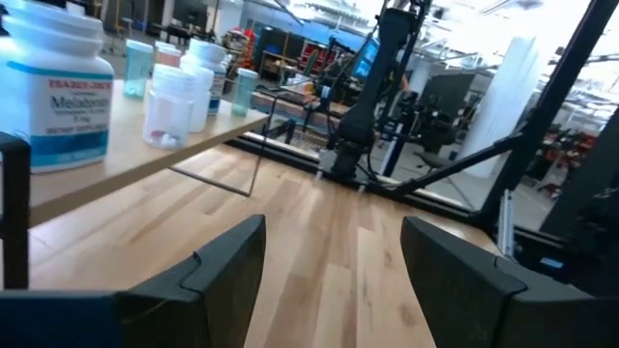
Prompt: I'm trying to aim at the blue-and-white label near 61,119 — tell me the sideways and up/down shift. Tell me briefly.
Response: Approximately 5.6 inches left and 1.1 inches up.

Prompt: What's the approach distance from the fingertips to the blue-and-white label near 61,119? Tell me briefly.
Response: Something like 2.6 inches.

